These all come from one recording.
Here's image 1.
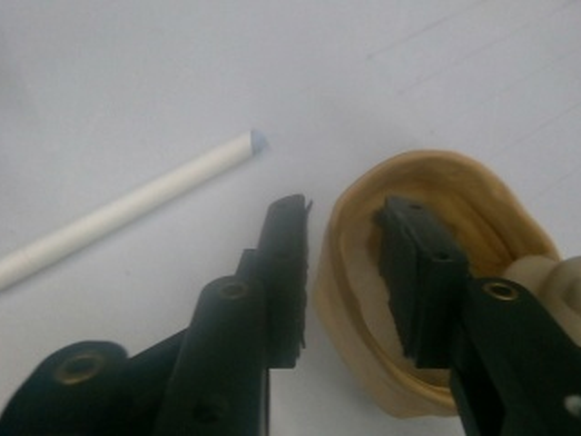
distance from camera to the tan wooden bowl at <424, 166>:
12.5 centimetres
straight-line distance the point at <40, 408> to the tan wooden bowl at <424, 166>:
11.2 centimetres
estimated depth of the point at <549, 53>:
23.0 centimetres
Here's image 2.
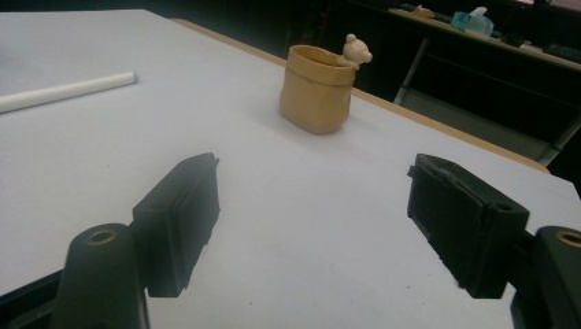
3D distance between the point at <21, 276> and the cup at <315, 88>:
26.9 centimetres
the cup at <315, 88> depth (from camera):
31.3 centimetres
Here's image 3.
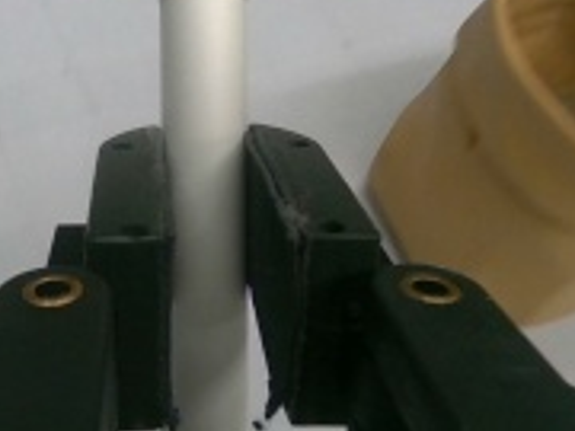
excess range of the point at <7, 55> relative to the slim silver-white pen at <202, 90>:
9.6 centimetres
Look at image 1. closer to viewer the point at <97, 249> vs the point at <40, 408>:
the point at <40, 408>
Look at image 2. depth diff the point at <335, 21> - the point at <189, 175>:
168.5 centimetres
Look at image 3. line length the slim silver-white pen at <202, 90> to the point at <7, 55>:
12.4 centimetres
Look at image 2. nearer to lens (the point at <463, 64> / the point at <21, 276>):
the point at <21, 276>
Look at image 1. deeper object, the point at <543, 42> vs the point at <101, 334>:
the point at <543, 42>
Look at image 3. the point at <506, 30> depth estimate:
14.5 centimetres
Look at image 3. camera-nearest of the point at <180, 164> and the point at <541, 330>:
the point at <180, 164>
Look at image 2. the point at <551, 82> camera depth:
129.9 centimetres
